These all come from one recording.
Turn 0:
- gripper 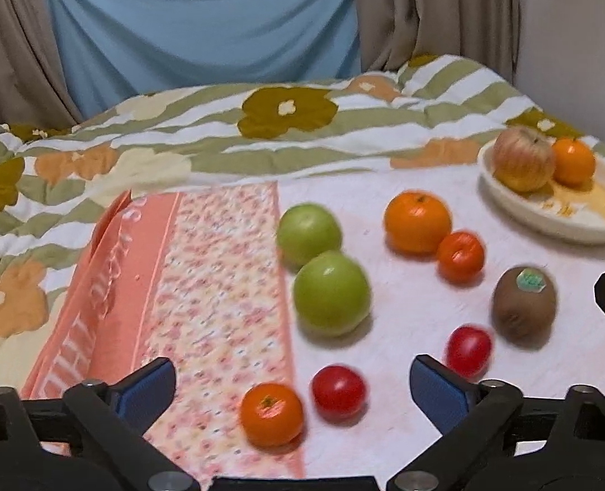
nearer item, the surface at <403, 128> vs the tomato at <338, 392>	the tomato at <338, 392>
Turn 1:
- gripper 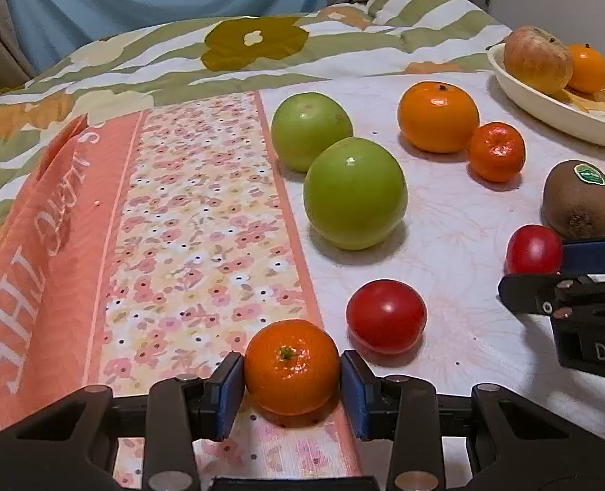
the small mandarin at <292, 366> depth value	5.4 inches
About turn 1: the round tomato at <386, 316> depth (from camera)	6.3 inches
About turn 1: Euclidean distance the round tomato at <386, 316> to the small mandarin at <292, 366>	1.8 inches
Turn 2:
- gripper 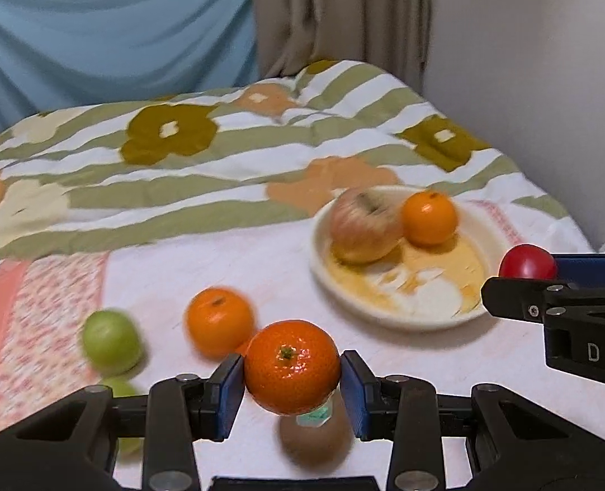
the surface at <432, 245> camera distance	16.8 inches
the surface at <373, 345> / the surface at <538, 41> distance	41.2 inches
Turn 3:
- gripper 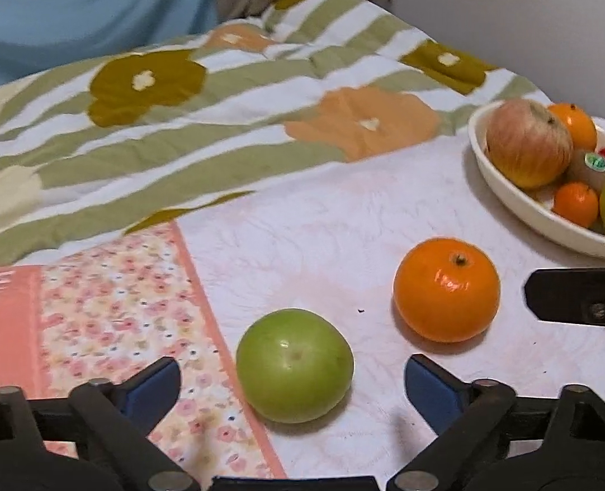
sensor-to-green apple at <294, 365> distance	6.4 inches
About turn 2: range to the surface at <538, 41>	35.8 inches
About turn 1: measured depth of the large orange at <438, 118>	10.1 inches
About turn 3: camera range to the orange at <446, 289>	7.6 inches
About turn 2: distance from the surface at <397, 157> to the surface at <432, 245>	20.7 inches
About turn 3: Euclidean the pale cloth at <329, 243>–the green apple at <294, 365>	4.7 inches
